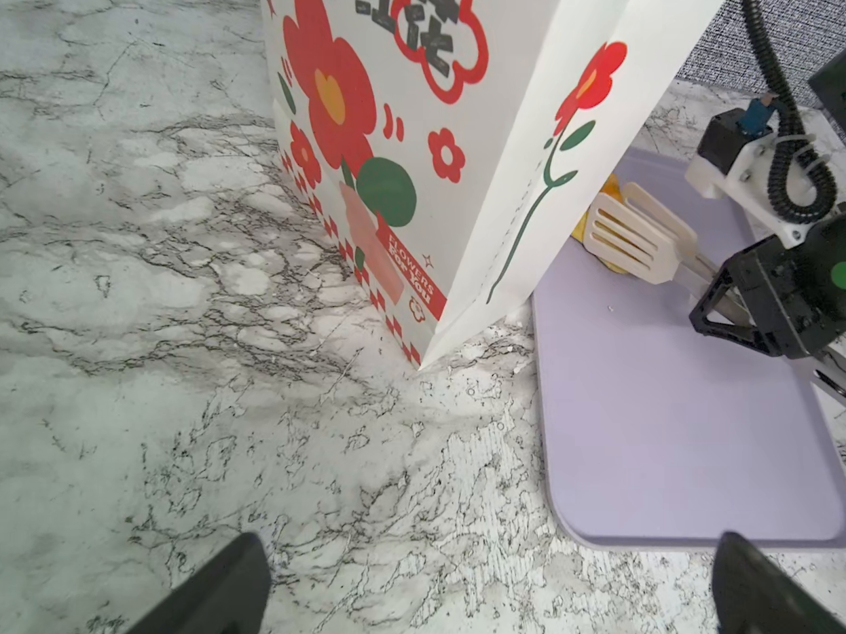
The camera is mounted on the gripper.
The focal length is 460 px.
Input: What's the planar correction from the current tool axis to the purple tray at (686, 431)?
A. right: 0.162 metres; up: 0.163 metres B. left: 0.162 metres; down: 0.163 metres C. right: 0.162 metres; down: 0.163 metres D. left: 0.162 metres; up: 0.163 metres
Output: C
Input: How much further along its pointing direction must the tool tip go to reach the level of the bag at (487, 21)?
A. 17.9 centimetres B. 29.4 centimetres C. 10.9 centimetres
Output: C
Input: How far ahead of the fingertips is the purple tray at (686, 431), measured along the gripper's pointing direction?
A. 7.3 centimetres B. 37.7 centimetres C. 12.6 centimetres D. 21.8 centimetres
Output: D
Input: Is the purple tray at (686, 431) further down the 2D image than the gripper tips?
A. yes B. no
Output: B
